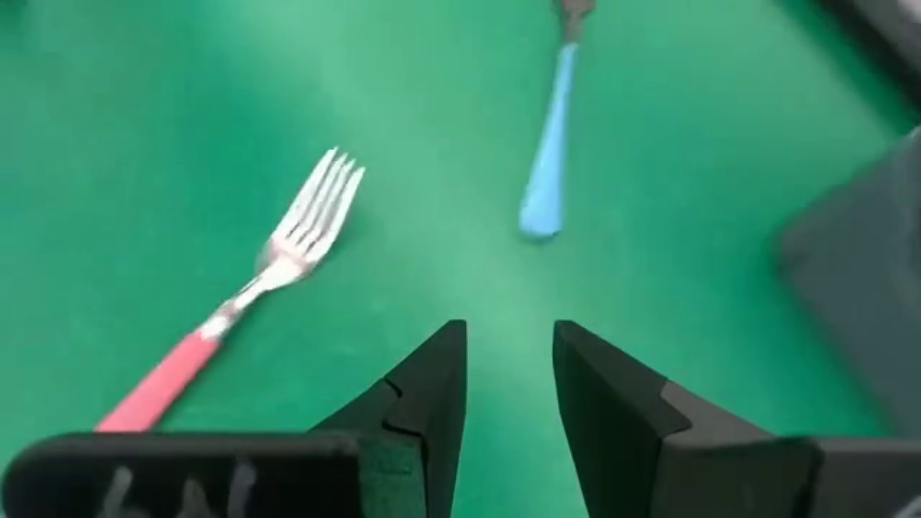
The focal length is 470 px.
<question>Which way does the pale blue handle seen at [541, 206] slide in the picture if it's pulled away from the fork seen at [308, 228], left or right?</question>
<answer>Right</answer>
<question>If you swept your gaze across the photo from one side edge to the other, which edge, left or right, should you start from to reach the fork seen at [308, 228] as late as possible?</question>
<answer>Right</answer>
